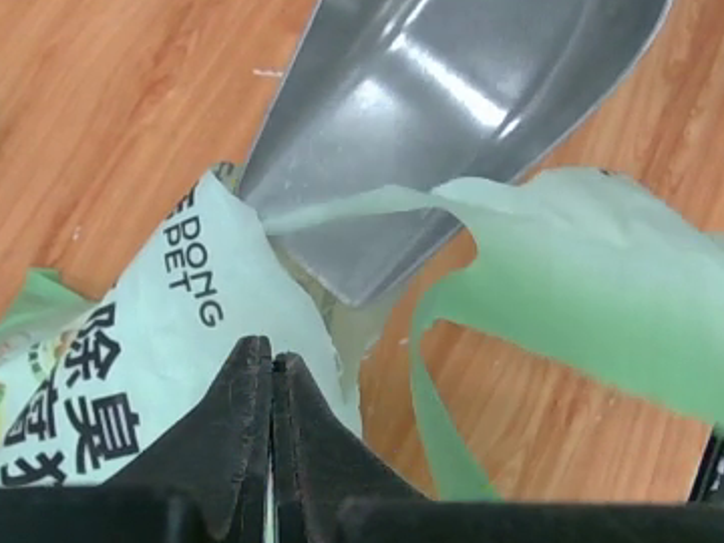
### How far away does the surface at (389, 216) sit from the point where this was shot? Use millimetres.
approx. 225 millimetres

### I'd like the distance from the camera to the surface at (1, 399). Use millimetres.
approx. 297 millimetres

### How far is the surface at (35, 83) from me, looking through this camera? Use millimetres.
approx. 506 millimetres

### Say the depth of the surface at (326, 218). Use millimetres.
approx. 224 millimetres

